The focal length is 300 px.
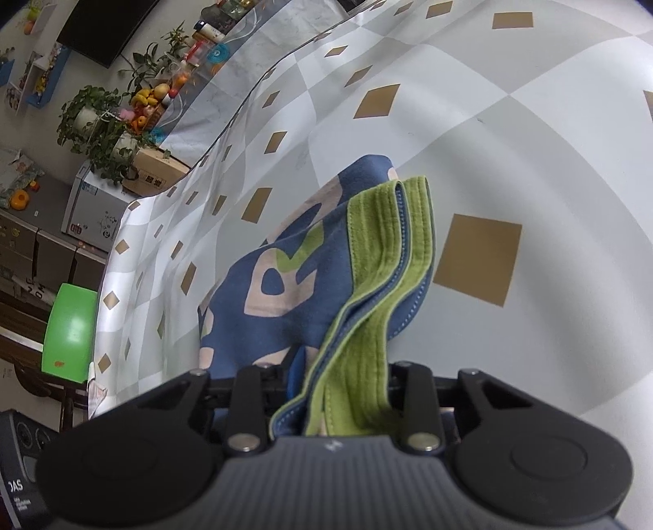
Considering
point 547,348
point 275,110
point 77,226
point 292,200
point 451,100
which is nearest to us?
point 547,348

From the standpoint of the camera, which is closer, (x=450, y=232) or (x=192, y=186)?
(x=450, y=232)

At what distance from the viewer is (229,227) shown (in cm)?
36.0

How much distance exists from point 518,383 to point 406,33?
18.31 inches

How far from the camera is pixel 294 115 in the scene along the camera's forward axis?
1.482 feet

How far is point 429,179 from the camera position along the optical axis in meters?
0.183

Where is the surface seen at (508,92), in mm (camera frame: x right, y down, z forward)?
(123, -132, 157)

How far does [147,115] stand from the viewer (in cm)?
131.2

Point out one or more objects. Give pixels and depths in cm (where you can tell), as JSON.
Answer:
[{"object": "green chair", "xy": [70, 326]}, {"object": "dark screen", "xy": [106, 29]}, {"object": "tablecloth", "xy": [531, 163], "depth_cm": 13.6}]

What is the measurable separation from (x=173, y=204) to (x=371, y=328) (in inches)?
35.24

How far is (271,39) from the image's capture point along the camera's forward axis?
1.123m

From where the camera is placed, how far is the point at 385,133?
0.225 meters

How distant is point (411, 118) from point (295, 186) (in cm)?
12.9

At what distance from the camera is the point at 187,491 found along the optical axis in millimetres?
39

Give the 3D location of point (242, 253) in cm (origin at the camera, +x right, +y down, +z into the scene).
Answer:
(-9.7, -2.9, 31.3)

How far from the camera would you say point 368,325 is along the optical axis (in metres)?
0.120

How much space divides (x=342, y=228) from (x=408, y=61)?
224mm

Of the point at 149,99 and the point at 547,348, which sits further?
the point at 149,99
